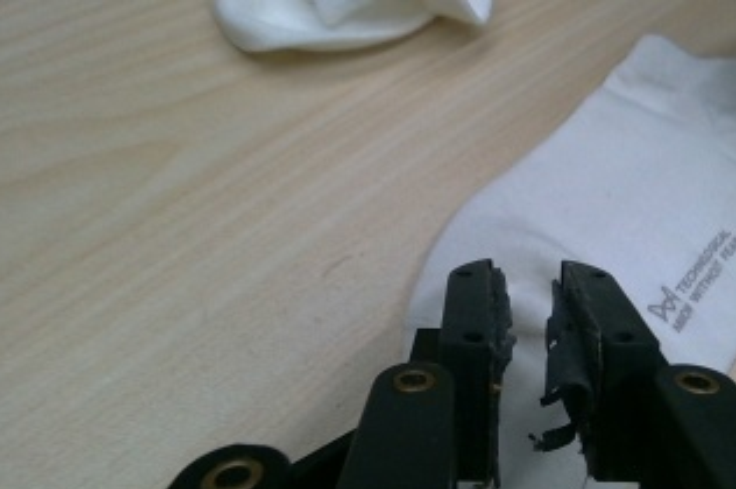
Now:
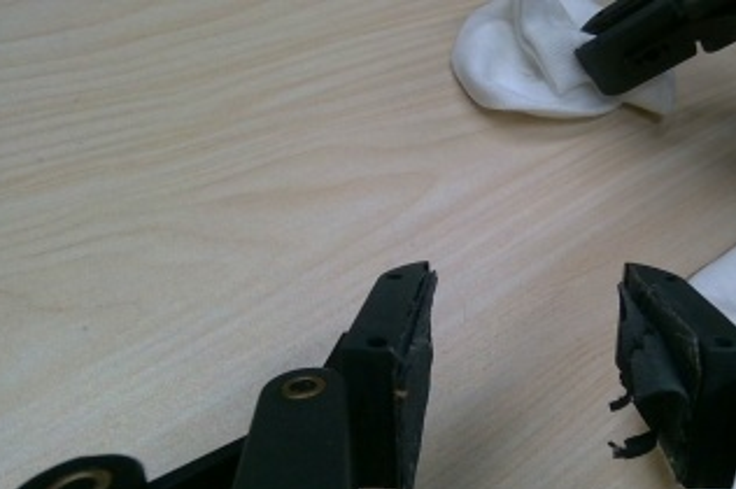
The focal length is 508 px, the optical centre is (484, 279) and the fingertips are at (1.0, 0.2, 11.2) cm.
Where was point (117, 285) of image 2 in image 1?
out of view
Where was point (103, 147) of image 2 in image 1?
out of view
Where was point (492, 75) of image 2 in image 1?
[257, 8]
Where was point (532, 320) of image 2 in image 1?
[296, 305]
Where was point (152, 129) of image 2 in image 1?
out of view
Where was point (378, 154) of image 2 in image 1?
[98, 128]
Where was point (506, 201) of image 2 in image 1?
[272, 161]
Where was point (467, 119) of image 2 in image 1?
[226, 67]
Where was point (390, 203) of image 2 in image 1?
[109, 188]
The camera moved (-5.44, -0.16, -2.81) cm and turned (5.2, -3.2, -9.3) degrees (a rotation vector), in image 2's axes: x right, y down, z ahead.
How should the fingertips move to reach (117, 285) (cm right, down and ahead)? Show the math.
In image 1: out of view, so can't triangulate
Depth ≈ 13.0 cm
Right of the camera = (x − centre x) × depth / focal length = (117 − 484) × 13.0 / 508 = -9.4 cm
Down from the camera = (y − centre y) × depth / focal length = (285 − 279) × 13.0 / 508 = 0.2 cm
Offset = (right, down, depth) − fingertips = (-9.4, 0.2, 13.0) − (1.0, 0.2, 11.2) = (-10.4, 0.0, 1.8) cm
Would closing now pinch that exact spot? no
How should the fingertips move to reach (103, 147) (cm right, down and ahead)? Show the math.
In image 1: out of view, so can't triangulate
Depth ≈ 15.3 cm
Right of the camera = (x − centre x) × depth / focal length = (103 − 484) × 15.3 / 508 = -11.5 cm
Down from the camera = (y − centre y) × depth / focal length = (147 − 279) × 15.3 / 508 = -4.0 cm
Offset = (right, down, depth) − fingertips = (-11.5, -4.0, 15.3) − (1.0, 0.2, 11.2) = (-12.5, -4.2, 4.1) cm
Would closing now pinch that exact spot? no
